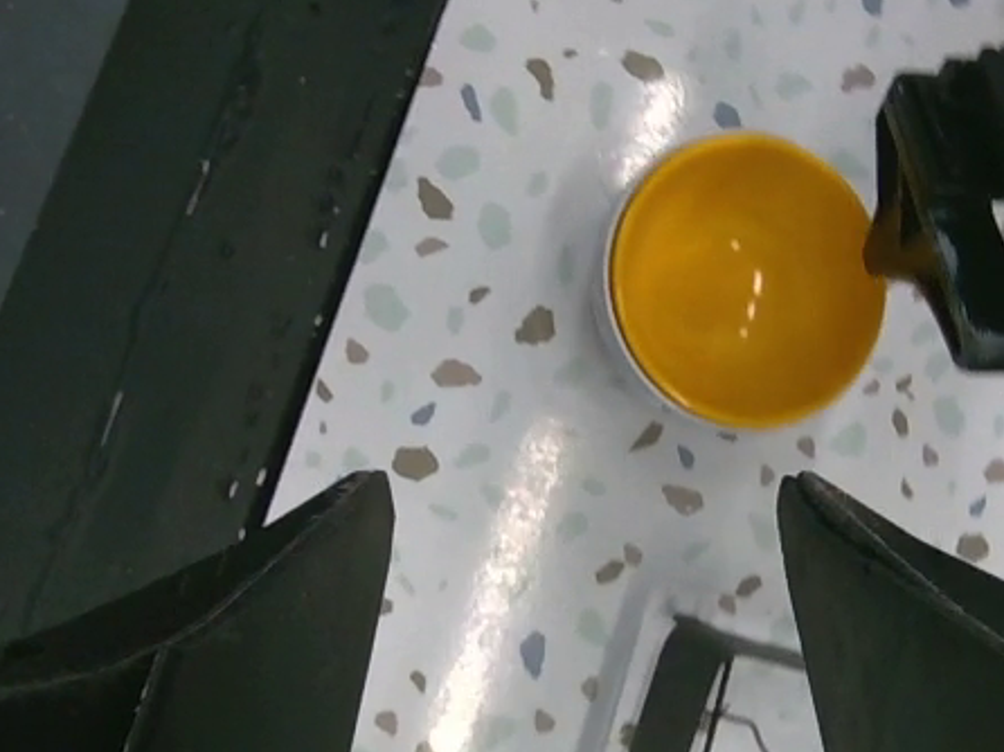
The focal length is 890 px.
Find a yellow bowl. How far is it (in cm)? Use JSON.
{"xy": [743, 300], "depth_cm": 37.5}
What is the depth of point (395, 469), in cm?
36.8
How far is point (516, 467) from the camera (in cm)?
38.1
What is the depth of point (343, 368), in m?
0.364
